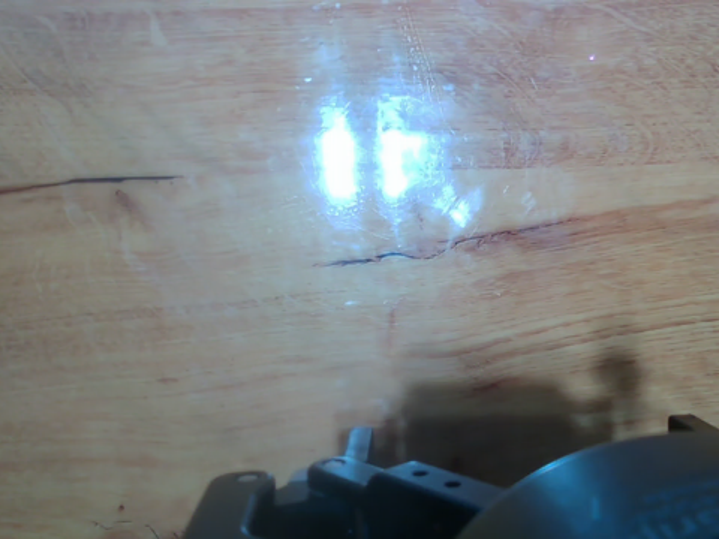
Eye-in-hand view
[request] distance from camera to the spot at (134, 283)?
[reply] 43.6 cm
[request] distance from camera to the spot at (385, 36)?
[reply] 42.2 cm
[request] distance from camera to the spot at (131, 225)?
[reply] 43.5 cm
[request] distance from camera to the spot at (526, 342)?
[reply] 42.3 cm
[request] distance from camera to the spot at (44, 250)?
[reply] 43.9 cm
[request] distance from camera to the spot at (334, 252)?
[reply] 42.8 cm
